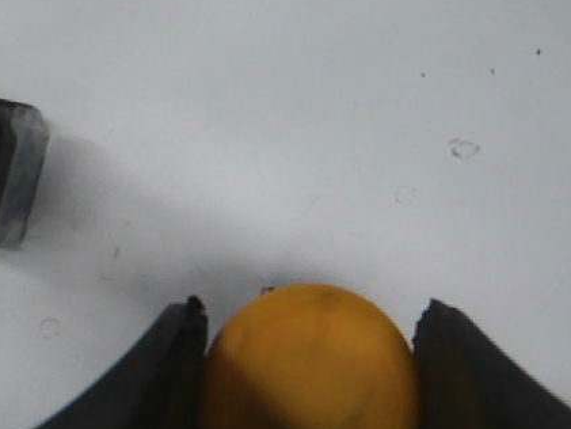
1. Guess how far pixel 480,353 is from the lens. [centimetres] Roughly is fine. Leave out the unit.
10
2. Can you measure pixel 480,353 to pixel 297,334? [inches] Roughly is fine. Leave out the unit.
1
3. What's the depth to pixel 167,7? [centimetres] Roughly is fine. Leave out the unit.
20
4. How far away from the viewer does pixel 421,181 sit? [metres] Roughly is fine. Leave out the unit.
0.20
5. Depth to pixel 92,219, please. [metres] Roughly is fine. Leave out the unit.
0.19
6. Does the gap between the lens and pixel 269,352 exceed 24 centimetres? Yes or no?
No
